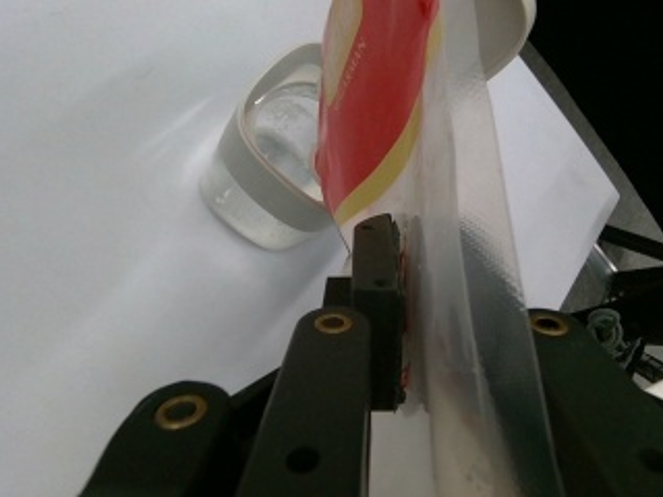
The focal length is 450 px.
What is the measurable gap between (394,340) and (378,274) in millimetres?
13

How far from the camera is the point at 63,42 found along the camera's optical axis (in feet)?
0.868

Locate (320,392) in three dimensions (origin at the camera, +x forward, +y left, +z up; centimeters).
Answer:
(6.2, 0.1, -2.0)

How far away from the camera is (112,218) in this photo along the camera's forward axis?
0.260 metres

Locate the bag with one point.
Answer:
(373,104)

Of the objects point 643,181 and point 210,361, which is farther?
point 643,181

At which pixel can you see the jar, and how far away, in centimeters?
(264, 177), 19.9 centimeters

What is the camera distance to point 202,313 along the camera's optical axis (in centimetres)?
27.0

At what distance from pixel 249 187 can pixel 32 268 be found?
0.405 feet

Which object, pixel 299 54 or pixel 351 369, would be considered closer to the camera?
pixel 351 369

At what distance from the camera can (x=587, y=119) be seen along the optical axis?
1.334 metres

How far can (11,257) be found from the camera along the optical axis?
0.781ft

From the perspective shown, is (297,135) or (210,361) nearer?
(210,361)

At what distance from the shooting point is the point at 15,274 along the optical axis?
0.238 m

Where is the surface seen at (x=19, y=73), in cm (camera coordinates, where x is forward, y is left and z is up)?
(25.3, 16.6, 9.4)

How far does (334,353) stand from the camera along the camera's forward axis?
0.228 feet

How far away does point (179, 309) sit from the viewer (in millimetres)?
265

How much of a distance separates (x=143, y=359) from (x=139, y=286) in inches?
1.57

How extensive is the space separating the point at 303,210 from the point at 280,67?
66 mm
